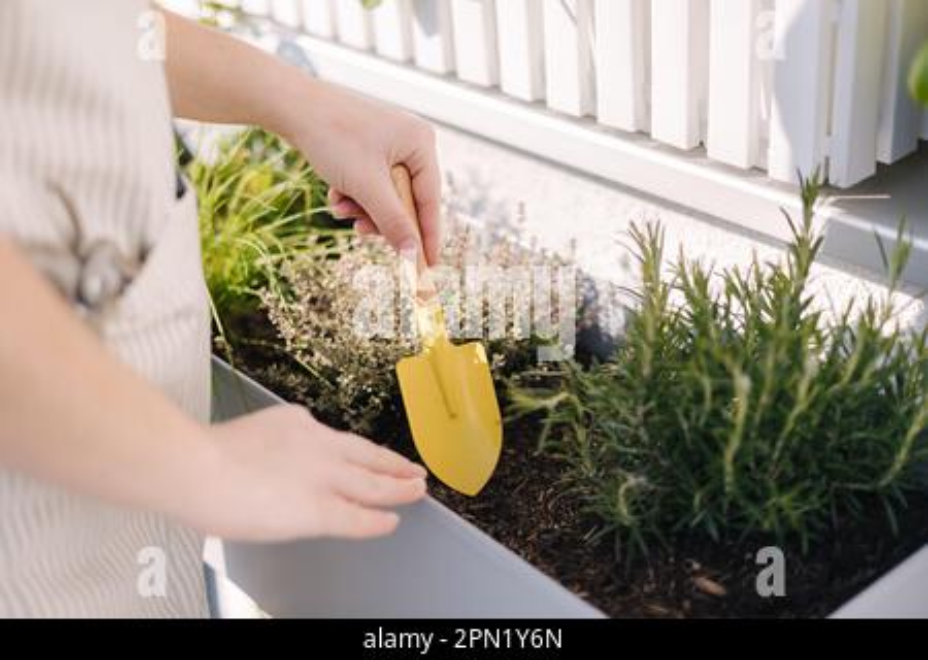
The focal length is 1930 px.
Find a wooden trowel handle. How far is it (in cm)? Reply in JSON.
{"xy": [411, 211], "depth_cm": 143.2}
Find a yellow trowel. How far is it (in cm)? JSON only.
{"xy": [446, 388], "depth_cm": 140.8}
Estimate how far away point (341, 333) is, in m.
1.52
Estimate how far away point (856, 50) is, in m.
1.34
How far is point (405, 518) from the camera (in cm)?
129.7
